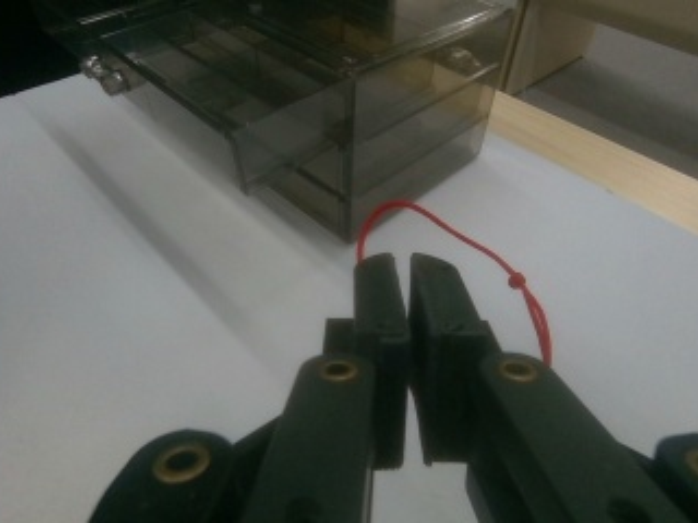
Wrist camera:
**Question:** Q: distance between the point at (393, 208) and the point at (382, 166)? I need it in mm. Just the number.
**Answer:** 42

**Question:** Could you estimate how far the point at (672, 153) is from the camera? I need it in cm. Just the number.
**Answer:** 149.7

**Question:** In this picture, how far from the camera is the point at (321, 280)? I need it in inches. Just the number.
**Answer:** 10.5

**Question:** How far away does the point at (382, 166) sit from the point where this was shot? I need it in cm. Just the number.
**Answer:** 26.1

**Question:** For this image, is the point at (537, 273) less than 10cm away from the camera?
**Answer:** nope

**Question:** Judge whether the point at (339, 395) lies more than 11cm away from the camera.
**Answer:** nope

